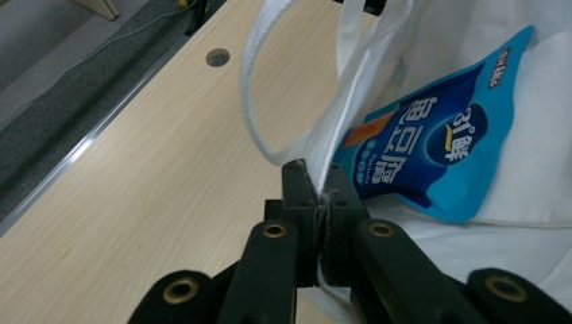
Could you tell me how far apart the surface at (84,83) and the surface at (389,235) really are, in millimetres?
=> 1889 mm
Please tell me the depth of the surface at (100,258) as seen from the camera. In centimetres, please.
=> 44.0 cm
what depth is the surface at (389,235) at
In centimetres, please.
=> 7.0 cm
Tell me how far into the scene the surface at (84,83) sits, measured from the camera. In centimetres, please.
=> 154.3 cm
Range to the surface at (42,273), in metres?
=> 0.436 m
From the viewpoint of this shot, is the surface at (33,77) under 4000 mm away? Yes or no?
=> yes
